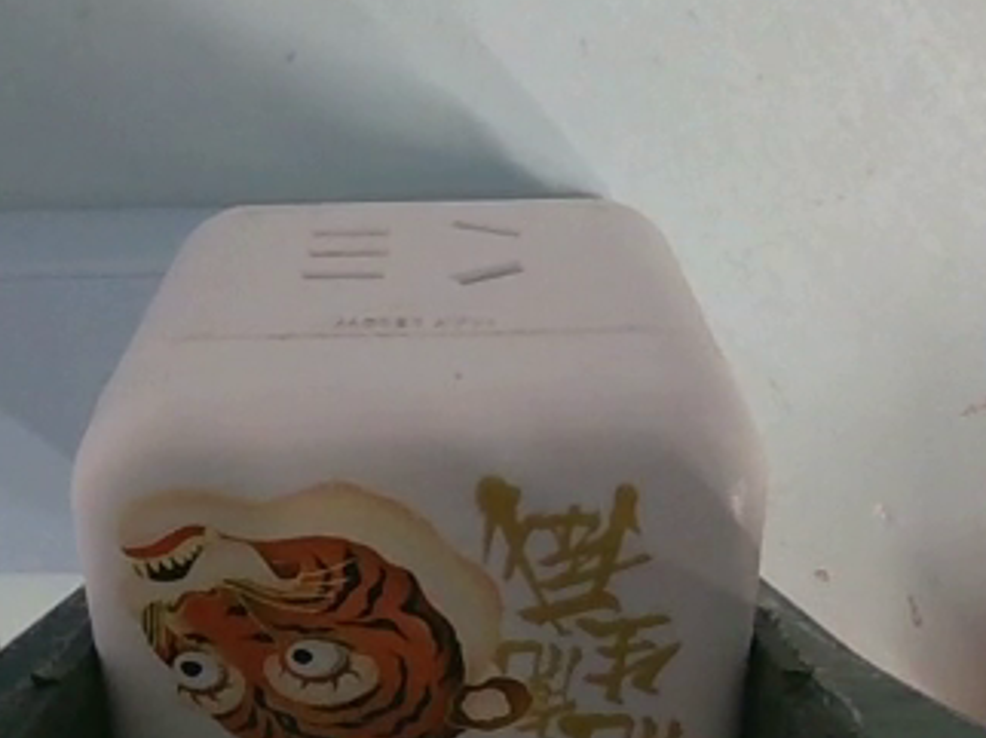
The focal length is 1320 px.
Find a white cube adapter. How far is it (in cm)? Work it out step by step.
Position in the image: (421, 476)
Edge pixels: (88, 571), (755, 560)
Span in pixels = sqrt((755 - 88)^2 + (571 - 560)^2) = 667 px
True span ≈ 5.3 cm
Distance = focal length * true span / span in pixels = 1320 * 5.3 / 667 = 10.5 cm
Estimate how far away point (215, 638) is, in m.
0.106
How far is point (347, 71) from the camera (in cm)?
17.2
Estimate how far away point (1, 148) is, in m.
0.176
